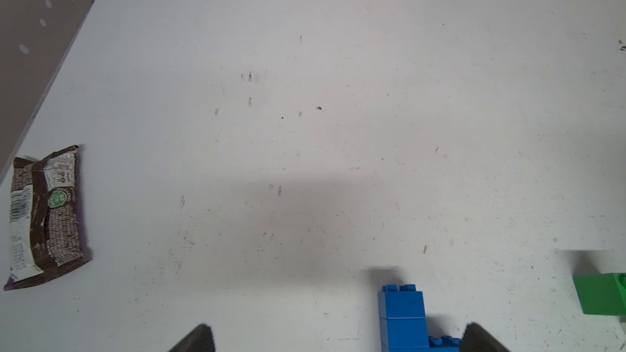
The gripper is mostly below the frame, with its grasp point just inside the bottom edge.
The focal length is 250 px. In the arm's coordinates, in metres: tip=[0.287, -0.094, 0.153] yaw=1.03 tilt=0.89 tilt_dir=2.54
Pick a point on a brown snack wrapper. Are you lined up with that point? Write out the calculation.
Brown snack wrapper: at (47, 215)
Spot straight below the gripper: (326, 321)
Error right in the image ≈ -0.258 m
Error up in the image ≈ 0.085 m
Image right, in the arm's axes = (cos(yaw), sin(yaw)) = (cos(1.03), sin(1.03)) = (0.515, 0.857)
Image up, in the arm's axes = (-sin(yaw), cos(yaw)) = (-0.857, 0.515)
Move = error right × image right + error up × image up = -0.258 × (0.515, 0.857) + 0.085 × (-0.857, 0.515) = (-0.206, -0.177) m
Target = tip + move = (0.287, -0.094) + (-0.206, -0.177) = (0.081, -0.271) m
Length of the move = √((-0.206)² + (-0.177)²) = 0.272 m
Lined up (within 0.02 m)? 0.272 ≥ 0.02, so no
